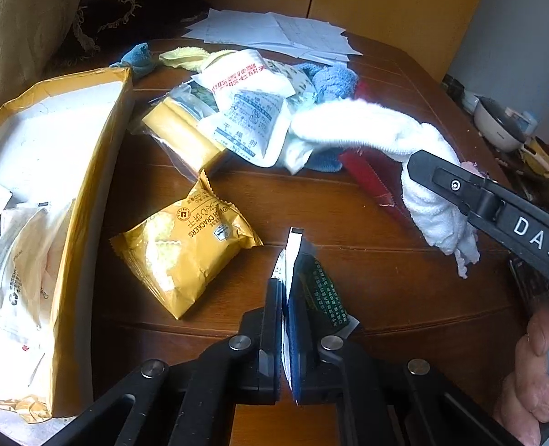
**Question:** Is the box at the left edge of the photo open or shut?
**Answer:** Open

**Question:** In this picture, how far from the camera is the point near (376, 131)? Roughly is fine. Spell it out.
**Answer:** one hundred fifty-three millimetres

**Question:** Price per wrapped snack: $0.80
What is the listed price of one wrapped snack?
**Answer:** $0.80

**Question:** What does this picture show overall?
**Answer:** A black gripper reaches over a dark wooden table scattered with snack-style packets, crumpled wrappers and cloth-like items, with a box at the left.

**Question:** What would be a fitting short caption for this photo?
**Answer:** Gripper over a cluttered wooden table

